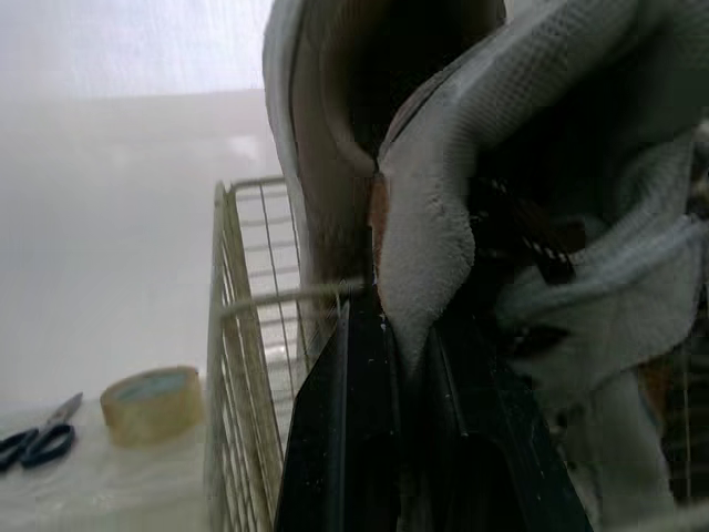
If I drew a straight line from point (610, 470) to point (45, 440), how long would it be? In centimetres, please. 55.9 centimetres or so.
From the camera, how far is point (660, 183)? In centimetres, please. It's about 7.2 centimetres away.
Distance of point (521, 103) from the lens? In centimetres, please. It's 6.7 centimetres away.
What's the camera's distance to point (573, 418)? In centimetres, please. 8.3 centimetres from the camera.
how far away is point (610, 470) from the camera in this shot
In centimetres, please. Looks like 8.3 centimetres.
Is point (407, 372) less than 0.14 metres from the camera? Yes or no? Yes.
